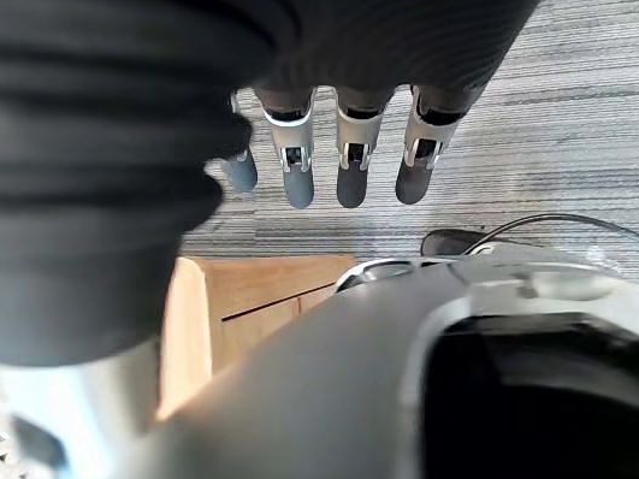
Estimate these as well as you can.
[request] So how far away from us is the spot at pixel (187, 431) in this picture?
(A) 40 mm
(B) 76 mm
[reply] B
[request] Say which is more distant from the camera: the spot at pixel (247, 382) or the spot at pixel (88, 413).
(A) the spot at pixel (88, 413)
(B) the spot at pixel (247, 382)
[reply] B
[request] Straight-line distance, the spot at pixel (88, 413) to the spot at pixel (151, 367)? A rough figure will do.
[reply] 13 mm
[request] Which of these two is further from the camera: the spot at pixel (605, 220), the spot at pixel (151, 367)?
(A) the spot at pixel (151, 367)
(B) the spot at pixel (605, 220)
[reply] B
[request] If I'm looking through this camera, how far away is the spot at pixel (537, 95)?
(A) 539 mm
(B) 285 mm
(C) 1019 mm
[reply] A
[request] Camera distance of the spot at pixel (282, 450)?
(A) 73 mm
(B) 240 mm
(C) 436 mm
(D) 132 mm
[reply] A
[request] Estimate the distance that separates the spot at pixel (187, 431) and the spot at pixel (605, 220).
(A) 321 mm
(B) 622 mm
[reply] B
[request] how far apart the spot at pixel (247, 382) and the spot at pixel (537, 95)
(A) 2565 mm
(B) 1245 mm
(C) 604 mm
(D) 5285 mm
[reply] C
